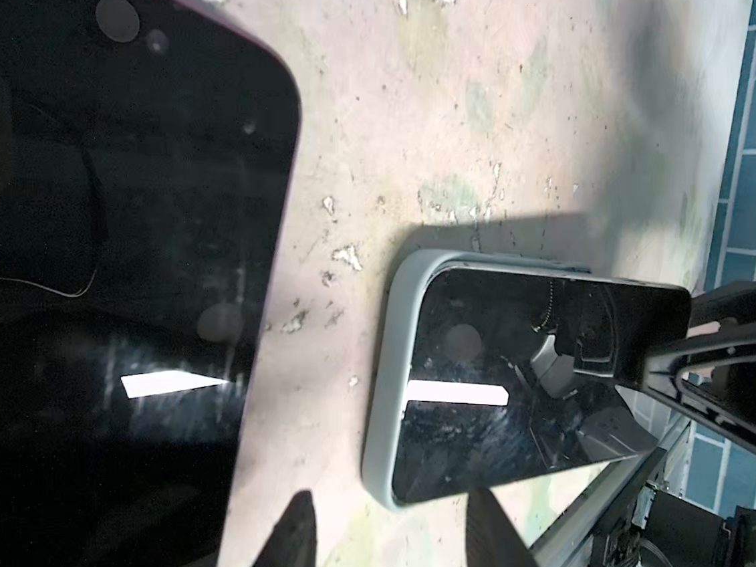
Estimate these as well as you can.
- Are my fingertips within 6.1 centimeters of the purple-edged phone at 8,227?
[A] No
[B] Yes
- A
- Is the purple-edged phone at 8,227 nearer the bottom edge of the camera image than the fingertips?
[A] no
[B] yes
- A
